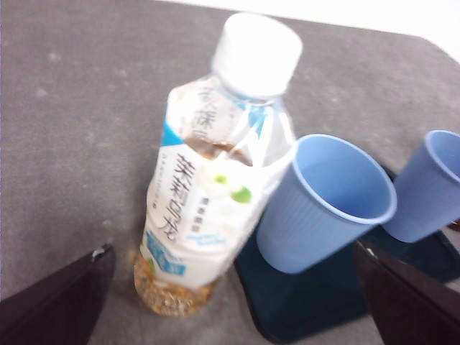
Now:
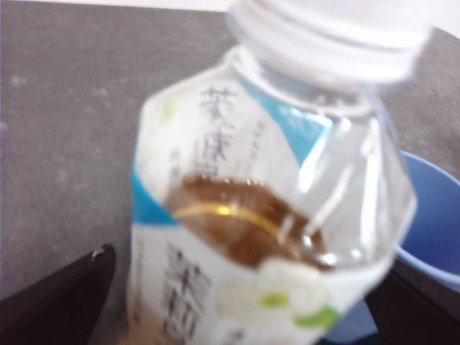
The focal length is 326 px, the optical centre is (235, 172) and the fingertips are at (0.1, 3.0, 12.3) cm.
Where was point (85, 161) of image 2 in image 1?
[107, 126]
